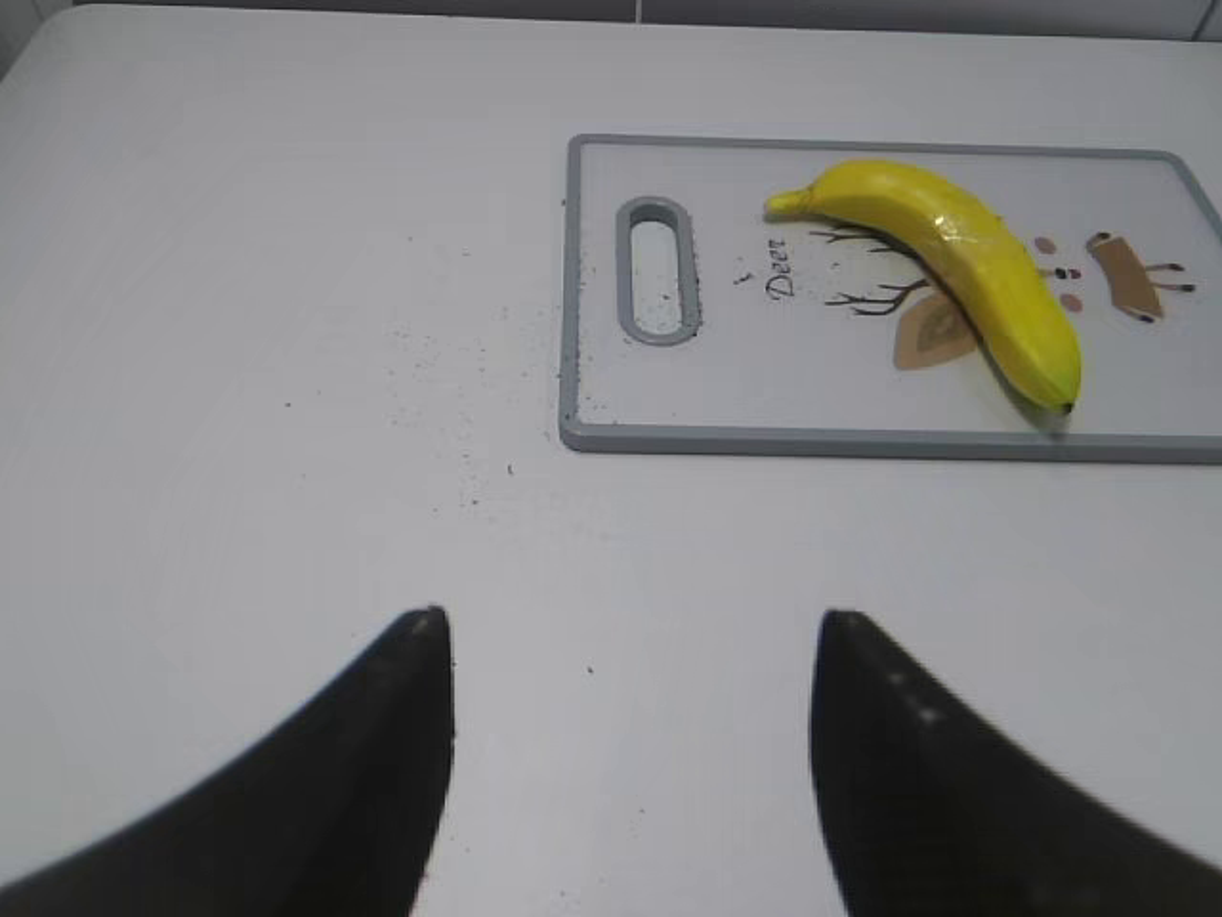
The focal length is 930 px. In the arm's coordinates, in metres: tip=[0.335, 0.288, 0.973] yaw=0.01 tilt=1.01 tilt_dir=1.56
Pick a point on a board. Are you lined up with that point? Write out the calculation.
Board: at (841, 411)
Spot straight below the gripper: below the image
Offset right in the image ≈ 0.106 m
Offset up in the image ≈ 0.217 m
Image right, in the arm's axes = (cos(yaw), sin(yaw)) = (cos(0.01), sin(0.01)) = (1.000, 0.010)
Image up, in the arm's axes = (-sin(yaw), cos(yaw)) = (-0.010, 1.000)
Move = offset right * image right + offset up * image up = 0.106 * (1.000, 0.010) + 0.217 * (-0.010, 1.000) = (0.104, 0.218) m
Goal = tip + move = (0.335, 0.288) + (0.104, 0.218) = (0.439, 0.506) m
Distance to move = sqrt(0.104^2 + 0.218^2) = 0.242 m
Lined up (within 0.02 m)? 0.242 >= 0.02, so no
